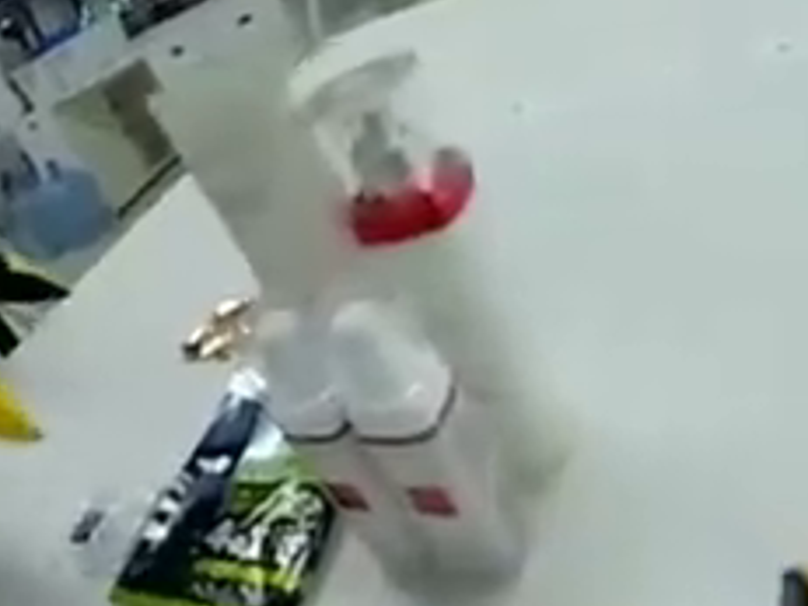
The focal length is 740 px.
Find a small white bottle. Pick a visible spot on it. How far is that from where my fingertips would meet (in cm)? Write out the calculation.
Where the fingertips would meet: pixel (418, 562), depth ≈ 12.8 cm
Small white bottle: pixel (428, 450), depth ≈ 20.9 cm
Ahead = object depth - fingertip depth = 20.9 - 12.8 = 8.1 cm
Right of the fingertips ≈ 0.9 cm
Down from the fingertips ≈ -0.1 cm
Distance = √(ahead² + right² + down²) = √(8.1² + 0.9² + (-0.1)²) = 8.2 cm
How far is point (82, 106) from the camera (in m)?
3.634
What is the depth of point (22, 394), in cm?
58.4
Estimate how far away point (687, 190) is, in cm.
38.4
